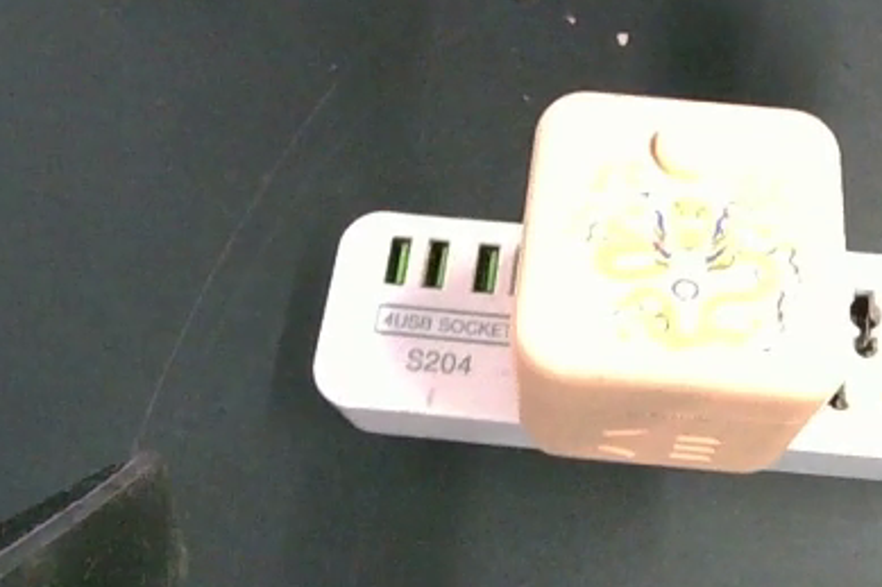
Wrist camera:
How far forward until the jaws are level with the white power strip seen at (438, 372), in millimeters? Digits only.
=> 98
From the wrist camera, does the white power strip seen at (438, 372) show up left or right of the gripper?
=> left
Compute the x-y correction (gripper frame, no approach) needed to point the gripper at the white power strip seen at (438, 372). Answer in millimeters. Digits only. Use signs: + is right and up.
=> [-33, -50]
